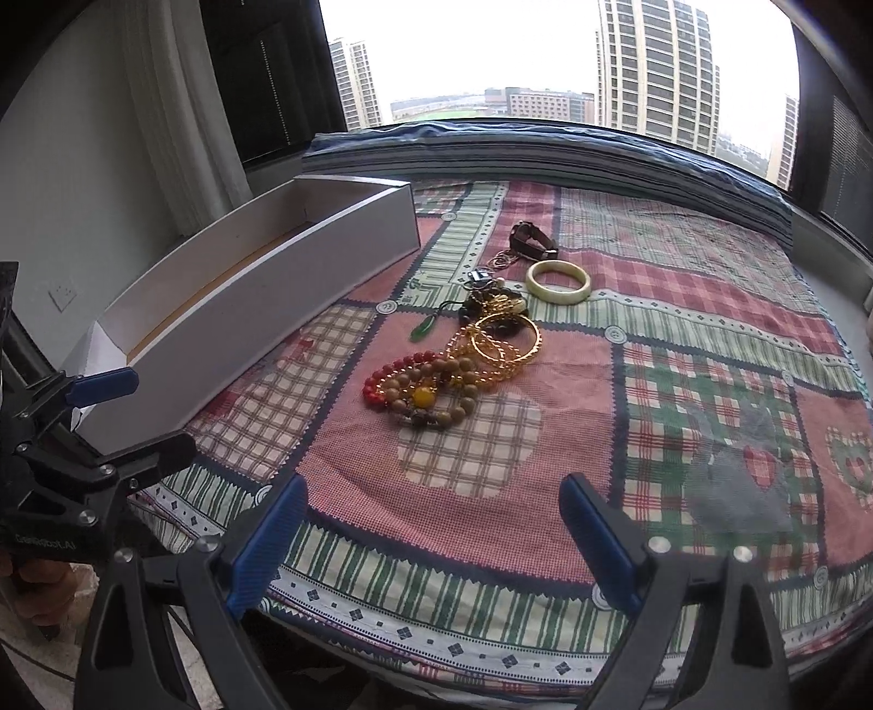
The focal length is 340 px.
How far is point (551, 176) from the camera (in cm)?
55.1
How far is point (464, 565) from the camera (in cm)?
18.5
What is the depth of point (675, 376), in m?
0.253
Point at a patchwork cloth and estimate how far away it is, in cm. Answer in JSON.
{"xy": [701, 388], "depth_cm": 23.9}
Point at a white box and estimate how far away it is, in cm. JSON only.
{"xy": [225, 296], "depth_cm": 27.4}
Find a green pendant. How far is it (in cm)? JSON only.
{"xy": [423, 329], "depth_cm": 33.4}
